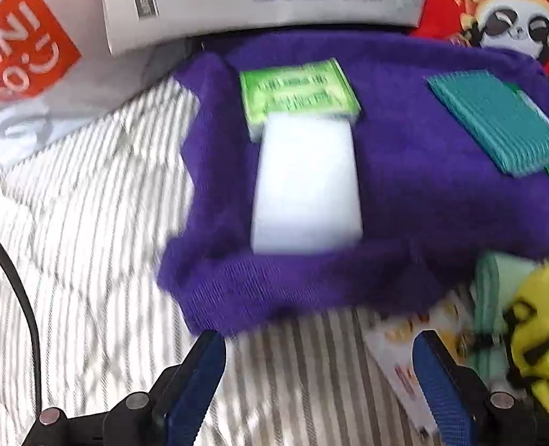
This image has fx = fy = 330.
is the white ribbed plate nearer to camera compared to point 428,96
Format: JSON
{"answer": null}

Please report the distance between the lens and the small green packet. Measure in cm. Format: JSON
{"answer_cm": 20.4}

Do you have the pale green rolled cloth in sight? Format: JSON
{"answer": true}

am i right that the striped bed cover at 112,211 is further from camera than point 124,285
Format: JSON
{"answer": true}

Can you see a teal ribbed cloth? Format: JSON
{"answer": true}

